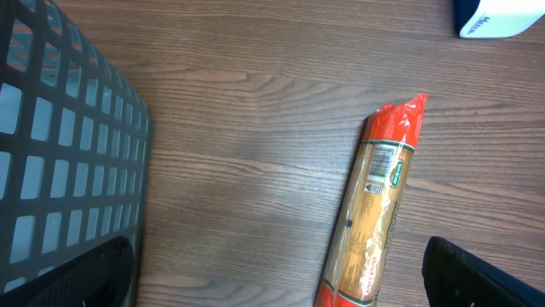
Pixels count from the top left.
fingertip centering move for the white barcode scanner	27.6 centimeters right; 7.4 centimeters up
